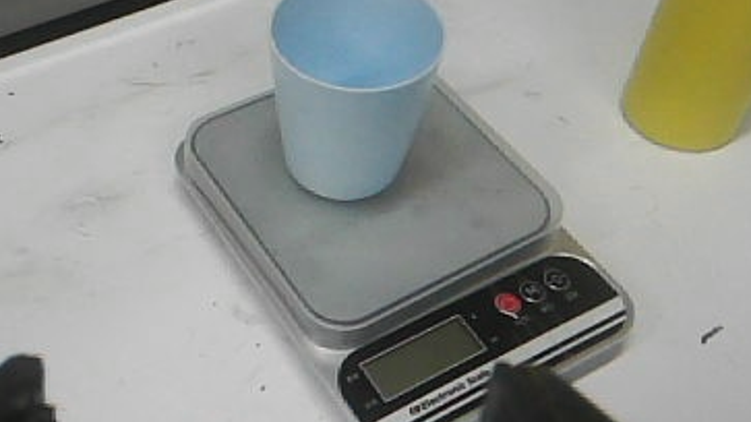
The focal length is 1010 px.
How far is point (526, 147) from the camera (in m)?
0.554
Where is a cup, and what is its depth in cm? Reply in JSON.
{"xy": [356, 42], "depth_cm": 46.1}
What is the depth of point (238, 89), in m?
0.575
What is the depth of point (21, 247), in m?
0.497
